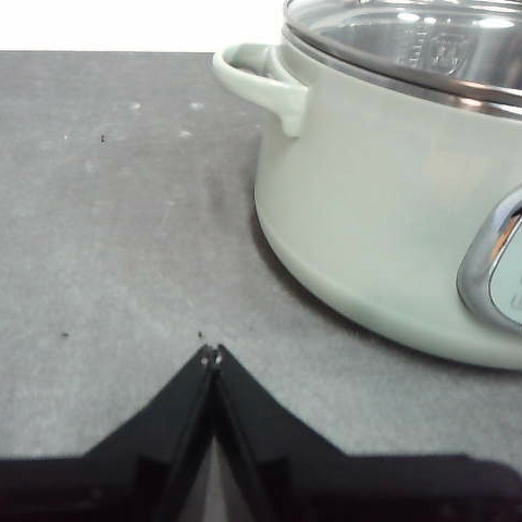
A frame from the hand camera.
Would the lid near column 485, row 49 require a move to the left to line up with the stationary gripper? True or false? True.
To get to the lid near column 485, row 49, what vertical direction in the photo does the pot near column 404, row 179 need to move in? up
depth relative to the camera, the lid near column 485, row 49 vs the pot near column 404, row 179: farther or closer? farther
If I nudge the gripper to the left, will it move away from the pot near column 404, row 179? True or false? True.
